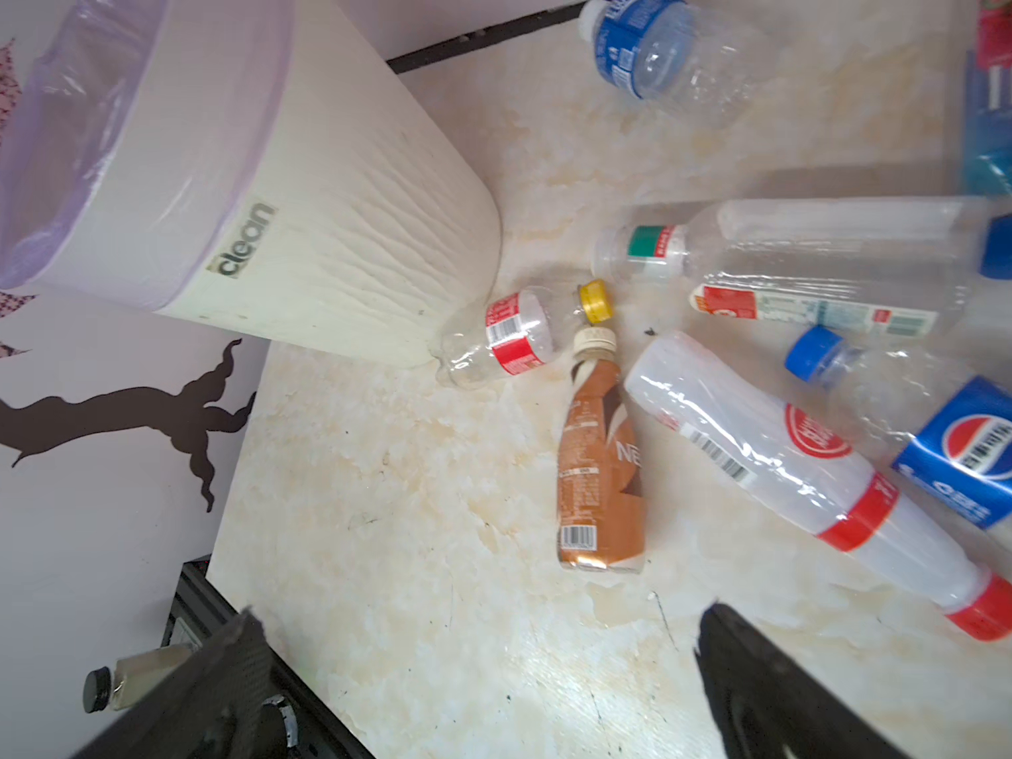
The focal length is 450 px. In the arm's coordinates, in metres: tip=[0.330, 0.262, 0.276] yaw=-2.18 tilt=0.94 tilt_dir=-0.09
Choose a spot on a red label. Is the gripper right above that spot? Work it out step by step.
Red label: pixel (863, 520)
Where the gripper would land: (696, 557)
Error right in the picture ≈ 0.089 m
Error up in the picture ≈ 0.022 m
Picture right, in the arm's axes = (cos(yaw), sin(yaw)) = (cos(-2.18), sin(-2.18)) = (-0.572, -0.820)
Picture up, in the arm's axes = (-sin(yaw), cos(yaw)) = (0.820, -0.572)
Move = error right * picture right + error up * picture up = 0.089 * (-0.572, -0.820) + 0.022 * (0.820, -0.572) = (-0.033, -0.086) m
New position = tip + move = (0.330, 0.262) + (-0.033, -0.086) = (0.297, 0.176) m
Distance to move = sqrt((-0.033)^2 + (-0.086)^2) = 0.092 m
Lined up (within 0.02 m)? 0.092 >= 0.02, so no
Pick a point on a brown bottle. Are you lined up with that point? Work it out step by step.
Brown bottle: pixel (599, 459)
Where the gripper would land: (696, 557)
Error right in the picture ≈ -0.042 m
Error up in the picture ≈ 0.061 m
Picture right, in the arm's axes = (cos(yaw), sin(yaw)) = (cos(-2.18), sin(-2.18)) = (-0.572, -0.820)
Picture up, in the arm's axes = (-sin(yaw), cos(yaw)) = (0.820, -0.572)
Move = error right * picture right + error up * picture up = -0.042 * (-0.572, -0.820) + 0.061 * (0.820, -0.572) = (0.074, 0.000) m
New position = tip + move = (0.330, 0.262) + (0.074, 0.000) = (0.404, 0.262) m
Distance to move = sqrt(0.074^2 + 0.000^2) = 0.074 m
Lined up (within 0.02 m)? 0.074 >= 0.02, so no
